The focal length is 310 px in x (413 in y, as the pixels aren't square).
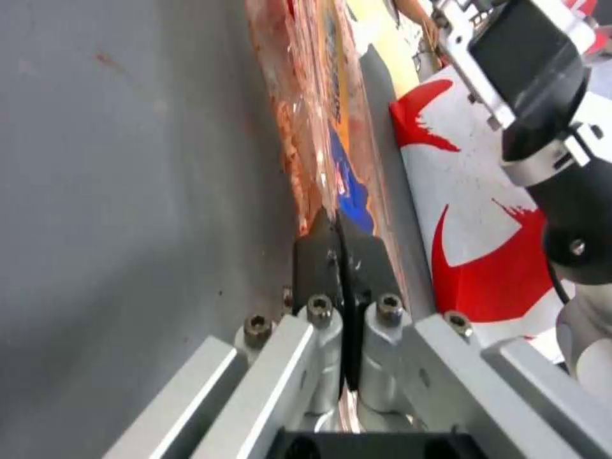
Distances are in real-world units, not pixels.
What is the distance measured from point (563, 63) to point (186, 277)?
0.533ft

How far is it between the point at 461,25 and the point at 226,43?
0.119 m

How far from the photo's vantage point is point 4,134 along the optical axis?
0.267 ft

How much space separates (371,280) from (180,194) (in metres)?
0.076

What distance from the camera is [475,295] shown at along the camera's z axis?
1.010 feet

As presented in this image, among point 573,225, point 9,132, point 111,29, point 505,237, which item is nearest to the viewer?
point 9,132

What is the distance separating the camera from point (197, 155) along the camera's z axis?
132 millimetres

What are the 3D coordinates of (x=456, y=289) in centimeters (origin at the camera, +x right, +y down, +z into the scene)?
(15.4, 4.5, 31.7)

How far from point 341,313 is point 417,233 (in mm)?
282

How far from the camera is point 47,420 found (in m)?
0.076

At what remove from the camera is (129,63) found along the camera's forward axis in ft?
0.378

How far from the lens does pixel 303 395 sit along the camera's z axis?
8.2 centimetres

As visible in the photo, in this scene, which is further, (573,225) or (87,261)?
(573,225)

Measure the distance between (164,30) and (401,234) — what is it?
0.817 ft

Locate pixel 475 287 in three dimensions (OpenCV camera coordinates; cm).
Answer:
(16.9, 4.2, 30.8)

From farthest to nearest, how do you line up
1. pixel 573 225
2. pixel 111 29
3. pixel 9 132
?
1. pixel 573 225
2. pixel 111 29
3. pixel 9 132

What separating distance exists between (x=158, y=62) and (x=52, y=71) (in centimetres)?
4.0

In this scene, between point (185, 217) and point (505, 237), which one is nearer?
point (185, 217)

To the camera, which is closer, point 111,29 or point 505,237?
point 111,29

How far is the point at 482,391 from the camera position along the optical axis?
0.064 meters

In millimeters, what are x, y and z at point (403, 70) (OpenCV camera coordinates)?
(206, -253, 647)

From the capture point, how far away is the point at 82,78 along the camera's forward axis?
0.100 m

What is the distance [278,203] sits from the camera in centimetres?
16.9
